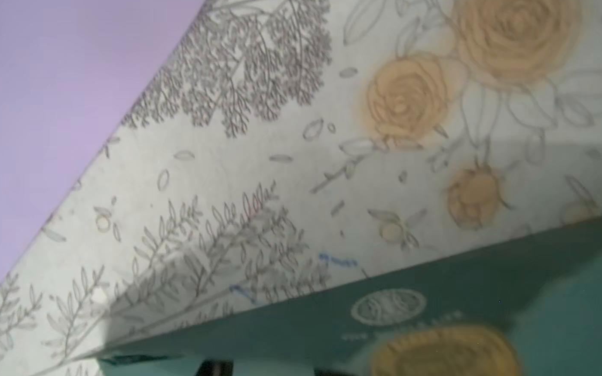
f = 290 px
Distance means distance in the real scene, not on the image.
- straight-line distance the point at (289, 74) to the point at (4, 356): 0.161 meters
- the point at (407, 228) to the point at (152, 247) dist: 0.096 meters
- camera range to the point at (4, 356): 0.111 meters
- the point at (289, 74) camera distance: 0.103 meters
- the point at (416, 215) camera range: 0.107 meters
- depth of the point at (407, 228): 0.107 meters
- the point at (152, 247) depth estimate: 0.108 meters
